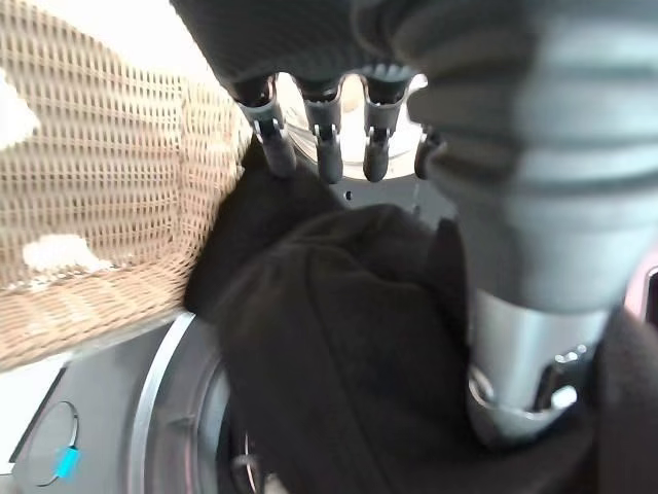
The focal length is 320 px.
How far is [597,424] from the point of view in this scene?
65 mm

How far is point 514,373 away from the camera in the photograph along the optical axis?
2.45 inches

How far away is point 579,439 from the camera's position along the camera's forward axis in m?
0.064

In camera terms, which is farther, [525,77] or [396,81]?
[396,81]

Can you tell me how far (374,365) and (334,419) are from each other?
16 millimetres

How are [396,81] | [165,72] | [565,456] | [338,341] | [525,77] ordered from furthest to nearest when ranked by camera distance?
[165,72] → [396,81] → [338,341] → [565,456] → [525,77]

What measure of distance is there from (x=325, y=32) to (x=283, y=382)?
0.269ft

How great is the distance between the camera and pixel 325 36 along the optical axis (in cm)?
6.4

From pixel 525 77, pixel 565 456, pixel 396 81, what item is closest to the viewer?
pixel 525 77

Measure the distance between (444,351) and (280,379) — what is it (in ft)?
0.146

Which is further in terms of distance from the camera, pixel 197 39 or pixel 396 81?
pixel 396 81

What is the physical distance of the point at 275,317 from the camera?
0.095m

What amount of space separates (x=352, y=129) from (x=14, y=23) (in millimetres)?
244

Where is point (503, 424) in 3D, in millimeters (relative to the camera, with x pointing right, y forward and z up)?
(35, 68, -33)

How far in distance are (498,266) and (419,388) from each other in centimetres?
3.9

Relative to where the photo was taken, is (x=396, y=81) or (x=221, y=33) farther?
(x=396, y=81)

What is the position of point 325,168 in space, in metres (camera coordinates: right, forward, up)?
(-0.005, 0.167, 0.051)

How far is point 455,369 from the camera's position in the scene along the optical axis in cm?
8.0

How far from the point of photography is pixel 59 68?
0.196 meters

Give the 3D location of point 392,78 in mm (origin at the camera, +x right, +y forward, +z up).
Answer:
(15, 86, 50)

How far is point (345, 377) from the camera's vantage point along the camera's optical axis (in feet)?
0.269

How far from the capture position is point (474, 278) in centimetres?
6.2

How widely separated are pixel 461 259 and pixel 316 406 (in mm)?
54
